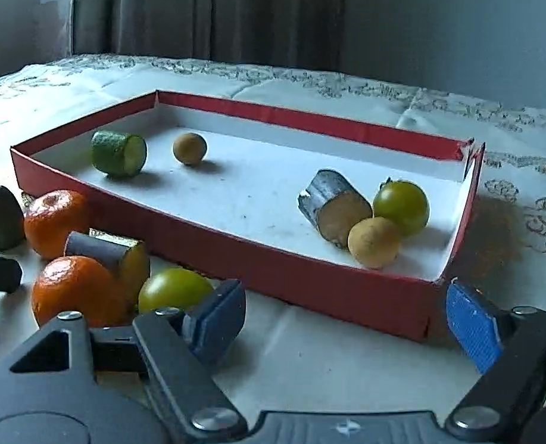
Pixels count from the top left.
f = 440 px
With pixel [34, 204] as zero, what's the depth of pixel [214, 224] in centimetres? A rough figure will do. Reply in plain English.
From the viewpoint, pixel [214, 224] is farther than pixel [34, 204] by approximately 4 cm.
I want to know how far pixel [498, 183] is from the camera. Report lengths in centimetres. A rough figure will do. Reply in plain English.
The camera sees pixel [498, 183] at a depth of 35 cm.
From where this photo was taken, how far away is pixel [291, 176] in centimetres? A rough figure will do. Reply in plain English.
Along the camera's viewing axis, pixel [291, 176] is 34 cm out.
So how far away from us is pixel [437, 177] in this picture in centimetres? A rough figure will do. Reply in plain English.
The picture puts pixel [437, 177] at a depth of 34 cm.
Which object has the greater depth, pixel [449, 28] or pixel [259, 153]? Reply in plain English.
Measured from the camera, the farther of pixel [449, 28] and pixel [259, 153] is pixel [449, 28].
